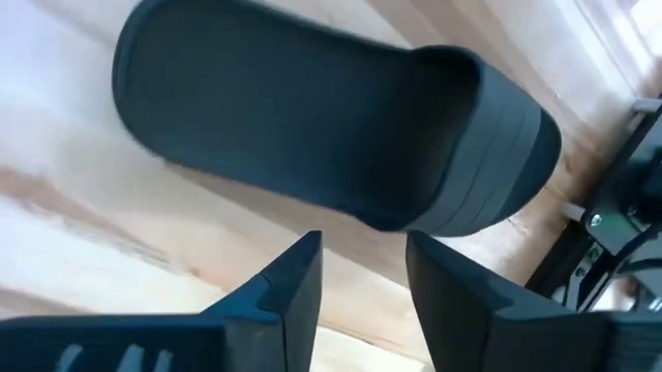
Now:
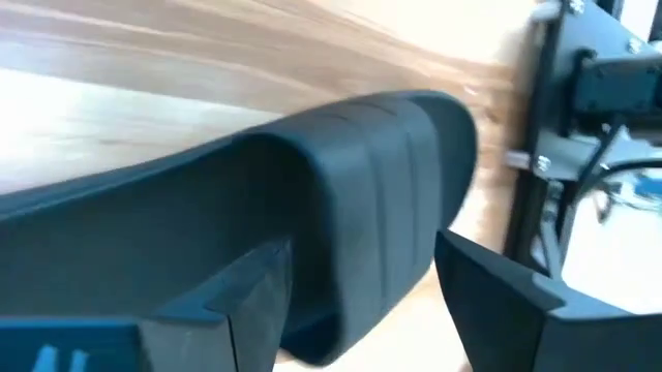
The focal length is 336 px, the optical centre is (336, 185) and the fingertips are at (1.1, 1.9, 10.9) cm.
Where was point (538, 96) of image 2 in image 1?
[611, 170]
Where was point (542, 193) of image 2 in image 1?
[584, 249]
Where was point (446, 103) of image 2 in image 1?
[551, 124]
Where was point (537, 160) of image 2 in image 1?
[591, 217]
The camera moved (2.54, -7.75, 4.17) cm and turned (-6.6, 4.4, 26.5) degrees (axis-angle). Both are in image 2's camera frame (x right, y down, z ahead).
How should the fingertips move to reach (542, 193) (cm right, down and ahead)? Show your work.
Match in image 1: (584, 249)
Lens distortion: small
With the camera's turn undone = (584, 249) rotated by (6.6, -4.4, -26.5) degrees = (542, 103)
Disparity in y = 103 − 193 = -90 px
Pixels from centre = 103 − 185 = -82 px
Depth = (focal length × move down − pixels from centre × move ahead) / disparity = (336 × (-7.75) − (-82) × 4.17) / (-90) = (-2604 − (-341.94)) / (-90) = -2262.06 / (-90) = 25.1 cm
Right of the camera = (x − centre x) × depth / focal length = (542 − 336) × 25.1 / 336 = 15.4 cm
Down from the camera = (y − centre y) × depth / focal length = (193 − 185) × 25.1 / 336 = 0.6 cm
From the fingertips = (right, down, depth) − fingertips = (15.4, 0.6, 25.1) − (1.1, 1.9, 10.9) = (14.3, -1.3, 14.2) cm
If I closed now, would that point be between the fingertips? no
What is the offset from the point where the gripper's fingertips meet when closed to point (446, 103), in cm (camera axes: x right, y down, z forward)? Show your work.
Match in image 1: (551, 124)
Lens distortion: small
With the camera's turn undone = (551, 124) rotated by (6.6, -4.4, -26.5) degrees = (468, 2)
Disparity in y = 2 − 103 = -101 px
Pixels from centre = 2 − 185 = -183 px
Depth = (focal length × move down − pixels from centre × move ahead) / disparity = (336 × (-7.75) − (-183) × 4.17) / (-101) = (-2604 − (-763.11)) / (-101) = -1840.89 / (-101) = 18.2 cm
Right of the camera = (x − centre x) × depth / focal length = (446 − 336) × 18.2 / 336 = 6.0 cm
Down from the camera = (y − centre y) × depth / focal length = (103 − 185) × 18.2 / 336 = -4.4 cm
From the fingertips = (right, down, depth) − fingertips = (6.0, -4.4, 18.2) − (1.1, 1.9, 10.9) = (4.9, -6.3, 7.3) cm
If I closed now, would that point be between the fingertips? no
